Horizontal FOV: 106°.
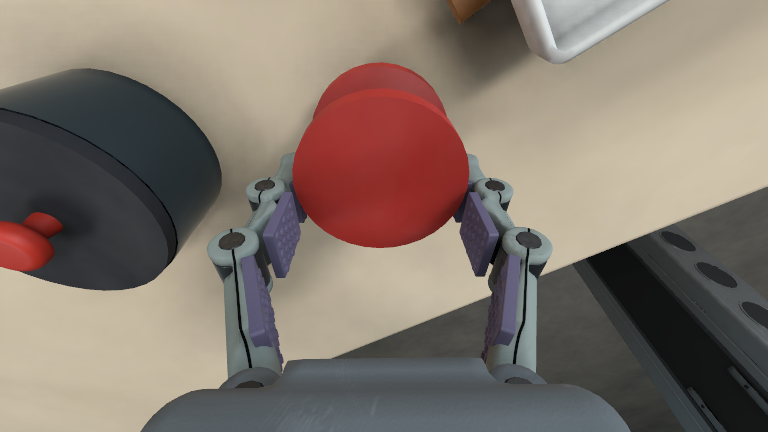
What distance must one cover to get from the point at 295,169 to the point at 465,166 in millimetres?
65

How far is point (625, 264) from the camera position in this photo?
64.3cm

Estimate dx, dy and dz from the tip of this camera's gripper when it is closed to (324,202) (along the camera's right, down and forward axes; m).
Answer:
(-0.023, 0.008, -0.016)

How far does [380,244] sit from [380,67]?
0.079m

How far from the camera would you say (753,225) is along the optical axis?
1266mm

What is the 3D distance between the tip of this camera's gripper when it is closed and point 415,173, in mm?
28

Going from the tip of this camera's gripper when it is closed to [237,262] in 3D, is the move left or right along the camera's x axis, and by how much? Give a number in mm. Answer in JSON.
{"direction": "left", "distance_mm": 42}

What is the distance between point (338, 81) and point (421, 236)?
0.261ft

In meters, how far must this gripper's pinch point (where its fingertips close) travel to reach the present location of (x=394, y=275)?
0.157

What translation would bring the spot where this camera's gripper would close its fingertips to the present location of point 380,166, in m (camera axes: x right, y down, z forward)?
(0.000, -0.006, -0.027)

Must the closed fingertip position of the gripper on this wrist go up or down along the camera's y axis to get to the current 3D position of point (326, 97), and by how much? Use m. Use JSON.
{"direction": "up", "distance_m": 0.041}

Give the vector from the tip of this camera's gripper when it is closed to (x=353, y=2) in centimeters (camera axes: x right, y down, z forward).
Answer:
(-1.4, -9.3, 0.8)

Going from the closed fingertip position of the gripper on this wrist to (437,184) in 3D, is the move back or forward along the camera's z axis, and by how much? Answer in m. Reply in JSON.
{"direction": "back", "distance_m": 0.021}

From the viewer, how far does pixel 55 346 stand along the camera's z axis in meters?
0.350

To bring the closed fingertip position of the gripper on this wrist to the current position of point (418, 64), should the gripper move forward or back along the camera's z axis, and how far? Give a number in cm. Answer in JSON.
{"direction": "forward", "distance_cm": 2.6}

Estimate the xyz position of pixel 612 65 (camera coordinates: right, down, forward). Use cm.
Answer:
(13.0, -8.6, 16.8)

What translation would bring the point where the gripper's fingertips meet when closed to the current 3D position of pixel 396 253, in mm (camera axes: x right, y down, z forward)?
(13, 47, 121)

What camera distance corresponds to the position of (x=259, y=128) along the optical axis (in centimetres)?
18.7

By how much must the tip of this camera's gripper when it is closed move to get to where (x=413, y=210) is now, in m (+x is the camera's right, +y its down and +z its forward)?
(0.014, 0.011, -0.013)

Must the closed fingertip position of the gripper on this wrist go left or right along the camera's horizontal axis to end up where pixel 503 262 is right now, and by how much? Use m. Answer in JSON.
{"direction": "right", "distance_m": 0.041}
